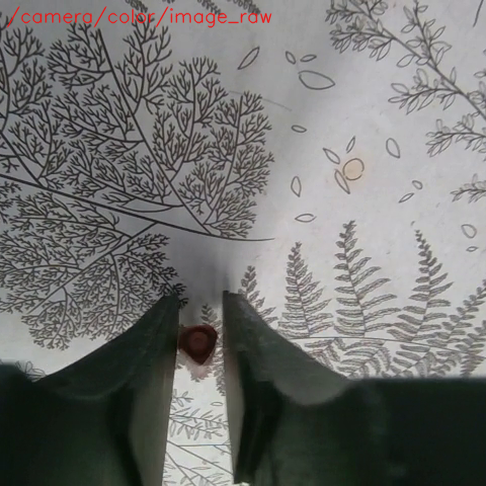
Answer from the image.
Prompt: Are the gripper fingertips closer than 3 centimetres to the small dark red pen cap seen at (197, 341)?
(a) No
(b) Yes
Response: (b) Yes

